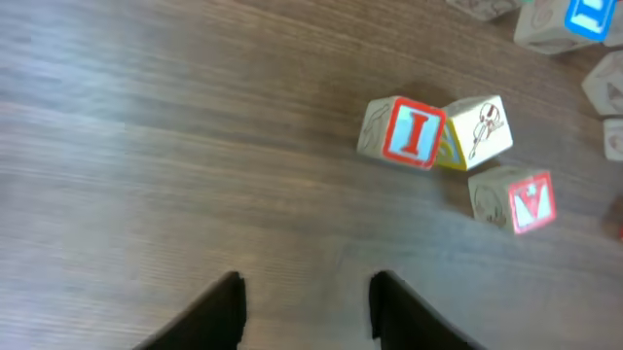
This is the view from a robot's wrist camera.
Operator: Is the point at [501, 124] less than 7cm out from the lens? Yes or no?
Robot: no
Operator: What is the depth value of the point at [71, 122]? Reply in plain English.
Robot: Somewhere near 14.6cm.
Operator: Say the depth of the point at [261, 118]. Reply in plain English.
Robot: Somewhere near 16.6cm.
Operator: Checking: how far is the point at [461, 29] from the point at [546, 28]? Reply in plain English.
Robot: My estimate is 4.4cm.
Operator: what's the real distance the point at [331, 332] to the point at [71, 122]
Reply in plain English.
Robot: They're about 17.9cm apart.
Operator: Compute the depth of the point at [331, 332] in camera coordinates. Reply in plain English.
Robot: Around 19.2cm.
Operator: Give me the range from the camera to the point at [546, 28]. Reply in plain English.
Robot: Roughly 17.4cm from the viewpoint.
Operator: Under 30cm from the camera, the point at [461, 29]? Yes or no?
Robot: yes
